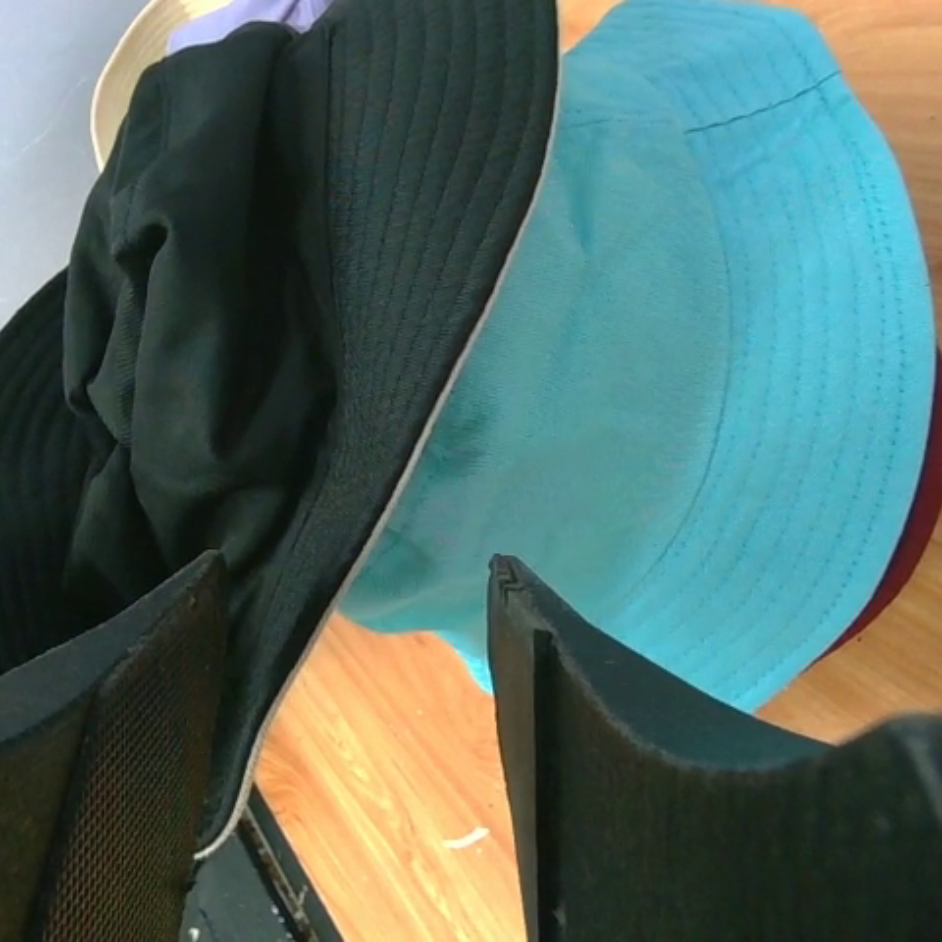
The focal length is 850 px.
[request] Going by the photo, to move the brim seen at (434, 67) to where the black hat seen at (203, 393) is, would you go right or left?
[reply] Left.
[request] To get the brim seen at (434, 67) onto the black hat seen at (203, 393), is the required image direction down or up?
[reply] Down.
